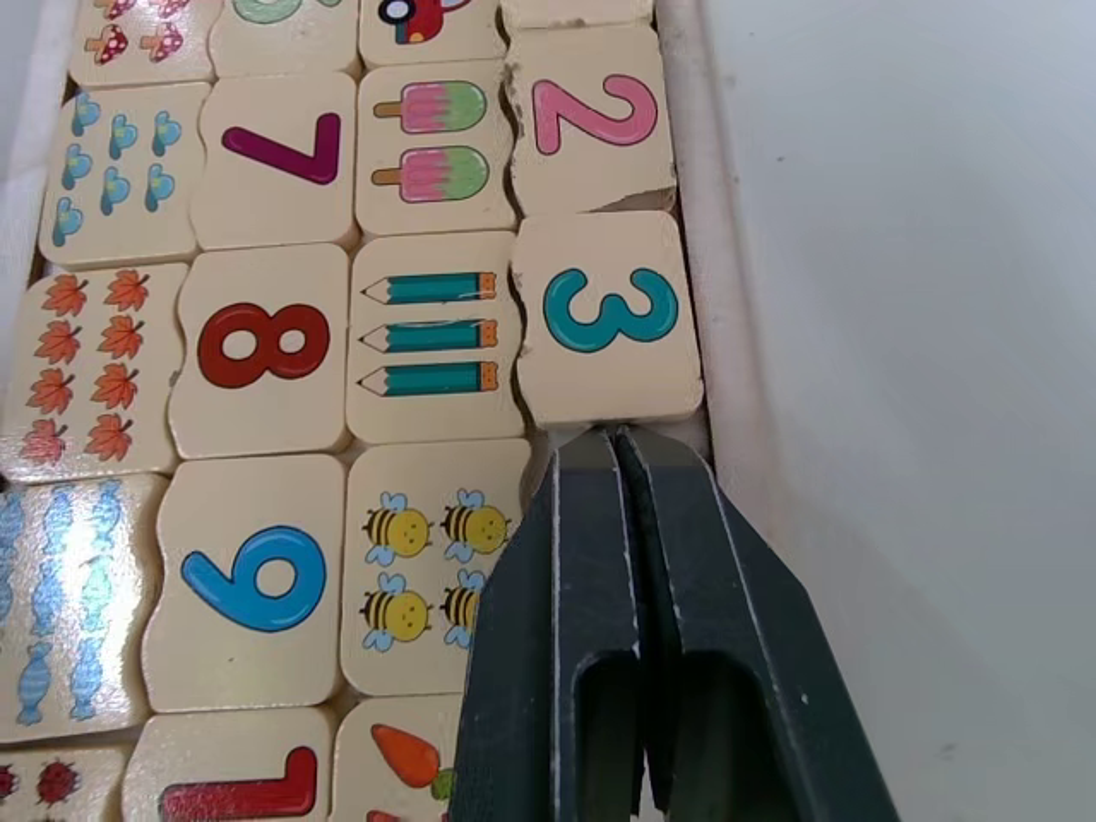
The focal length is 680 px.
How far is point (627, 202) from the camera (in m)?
0.112
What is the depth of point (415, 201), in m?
0.114
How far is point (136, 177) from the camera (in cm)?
11.8
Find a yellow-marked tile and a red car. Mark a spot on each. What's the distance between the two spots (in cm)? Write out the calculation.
Yellow-marked tile: pixel (77, 543), depth ≈ 9.9 cm
Red car: pixel (416, 29), depth ≈ 12.5 cm
Offset across the image ≈ 10.2 cm
Depth offset = 12.5 - 9.9 = 2.6 cm
Total distance = √(offset across the image² + depth offset²) = √(10.2² + 2.6²) = 10.5 cm
